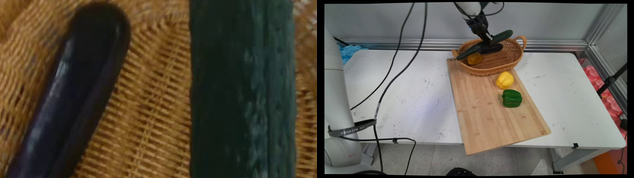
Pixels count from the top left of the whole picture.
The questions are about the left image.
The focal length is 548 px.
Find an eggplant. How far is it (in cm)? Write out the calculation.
Location: (45, 163)
Opposite edges: (22, 144), (73, 168)
Apparent size = √((73 - 22)² + (168 - 144)²) = 56 px
Actual size ≈ 3.6 cm
Depth = focal length · actual size / apparent size = 548 · 3.6 / 56 = 35.2 cm
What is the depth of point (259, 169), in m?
0.145
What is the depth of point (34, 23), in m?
0.363
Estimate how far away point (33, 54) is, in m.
0.369
